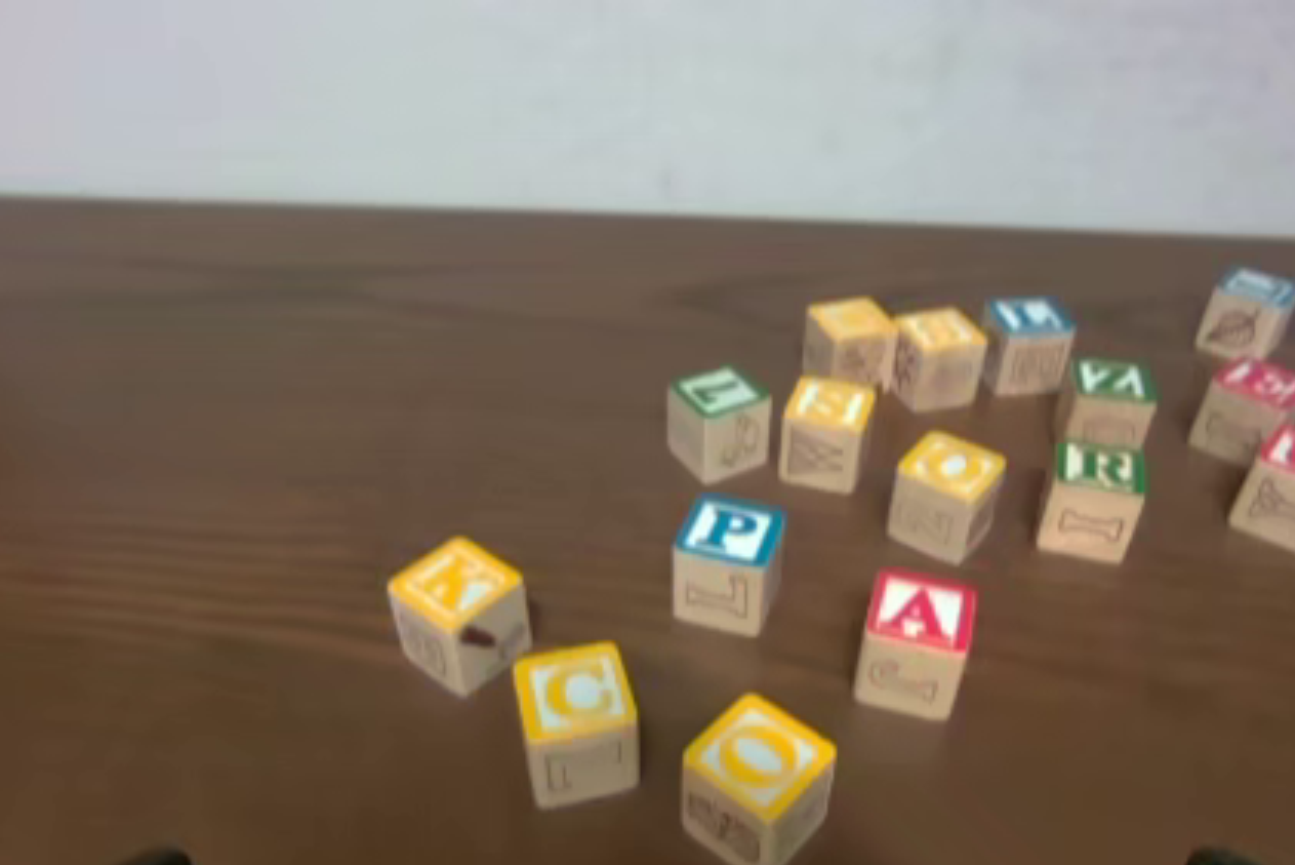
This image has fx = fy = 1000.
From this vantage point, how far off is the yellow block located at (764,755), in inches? 10.0 inches
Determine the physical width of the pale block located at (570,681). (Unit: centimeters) 2.9 centimeters
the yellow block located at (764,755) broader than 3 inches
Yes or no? no
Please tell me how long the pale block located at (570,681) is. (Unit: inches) 1.6 inches
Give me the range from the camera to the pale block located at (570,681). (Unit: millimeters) 272 millimeters
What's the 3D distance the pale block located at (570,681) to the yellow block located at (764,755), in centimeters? 5.7 centimeters
